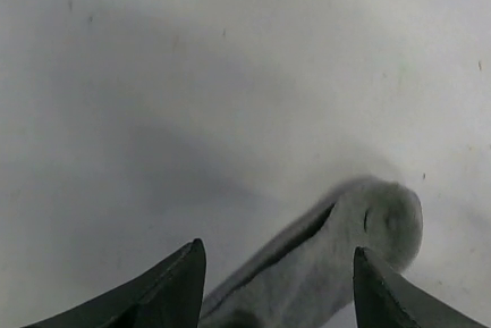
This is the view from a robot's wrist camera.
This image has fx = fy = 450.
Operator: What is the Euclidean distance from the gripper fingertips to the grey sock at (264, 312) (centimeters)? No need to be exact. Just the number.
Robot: 12
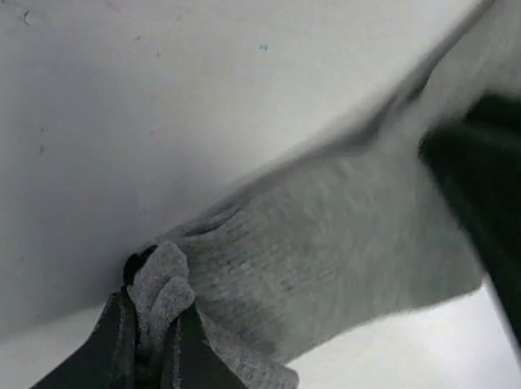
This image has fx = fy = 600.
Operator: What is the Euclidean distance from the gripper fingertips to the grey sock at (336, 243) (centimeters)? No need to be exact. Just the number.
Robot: 6
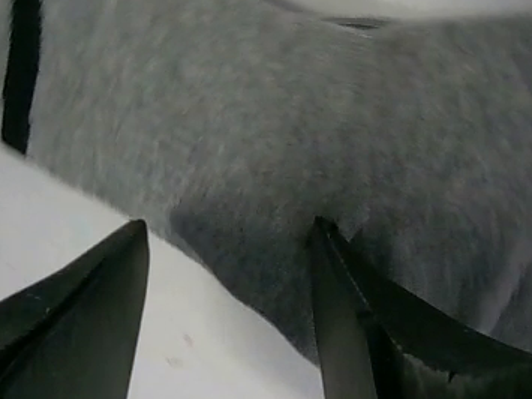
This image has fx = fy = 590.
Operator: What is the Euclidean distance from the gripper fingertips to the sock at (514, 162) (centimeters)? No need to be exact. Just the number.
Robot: 7
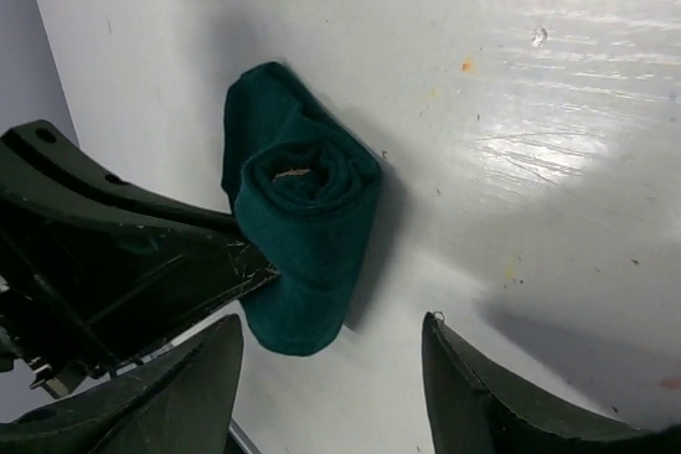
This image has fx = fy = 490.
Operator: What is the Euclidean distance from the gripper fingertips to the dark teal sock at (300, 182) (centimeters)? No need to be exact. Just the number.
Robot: 5
